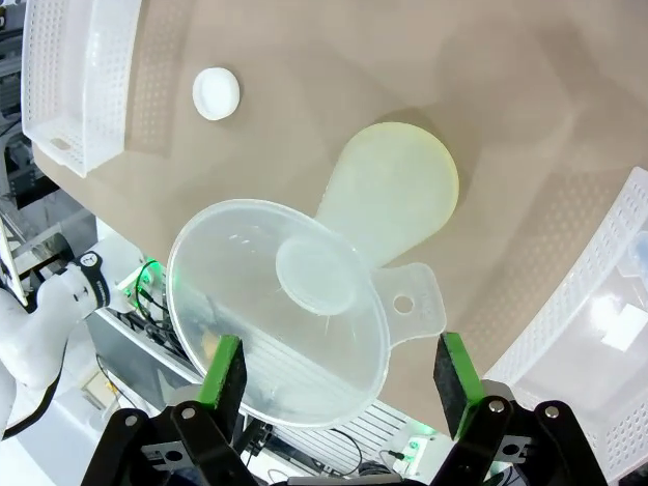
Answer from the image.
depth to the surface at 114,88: 382 mm.
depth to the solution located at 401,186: 312 mm.
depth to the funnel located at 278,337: 179 mm.
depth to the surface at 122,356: 944 mm.
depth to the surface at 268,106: 339 mm.
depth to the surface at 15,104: 1381 mm.
